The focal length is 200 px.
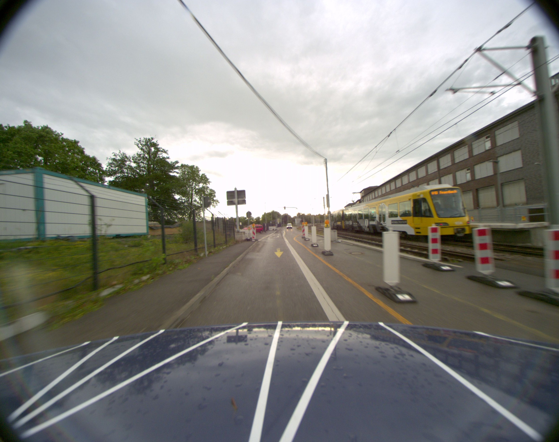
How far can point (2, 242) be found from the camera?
7.38m

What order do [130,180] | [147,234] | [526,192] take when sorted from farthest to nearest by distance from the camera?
[130,180] → [526,192] → [147,234]

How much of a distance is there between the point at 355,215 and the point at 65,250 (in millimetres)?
25525

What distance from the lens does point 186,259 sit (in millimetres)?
7846

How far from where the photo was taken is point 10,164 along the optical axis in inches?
1163

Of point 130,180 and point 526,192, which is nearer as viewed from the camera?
point 526,192

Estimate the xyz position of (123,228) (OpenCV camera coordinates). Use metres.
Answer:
(-9.10, 0.29, 11.33)

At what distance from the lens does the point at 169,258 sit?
313 inches

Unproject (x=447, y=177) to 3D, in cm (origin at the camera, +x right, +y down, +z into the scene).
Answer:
(3632, -991, 4272)

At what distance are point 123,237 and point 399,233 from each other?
19.4 meters

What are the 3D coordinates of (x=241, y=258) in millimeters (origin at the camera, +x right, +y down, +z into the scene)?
(-1868, 1650, 9323)

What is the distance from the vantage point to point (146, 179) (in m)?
43.3

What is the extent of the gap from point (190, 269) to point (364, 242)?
12.5 meters

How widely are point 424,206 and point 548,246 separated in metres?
10.8

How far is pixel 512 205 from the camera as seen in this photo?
30729mm

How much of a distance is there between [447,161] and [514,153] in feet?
43.1

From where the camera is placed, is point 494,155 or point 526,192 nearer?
point 526,192

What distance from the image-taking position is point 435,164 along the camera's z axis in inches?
1817

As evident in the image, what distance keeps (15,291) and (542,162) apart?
14343 millimetres

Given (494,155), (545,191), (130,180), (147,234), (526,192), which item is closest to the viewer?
(545,191)

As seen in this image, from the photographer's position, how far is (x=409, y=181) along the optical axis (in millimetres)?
57242

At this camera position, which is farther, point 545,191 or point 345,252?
point 345,252

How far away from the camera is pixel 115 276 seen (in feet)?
16.2
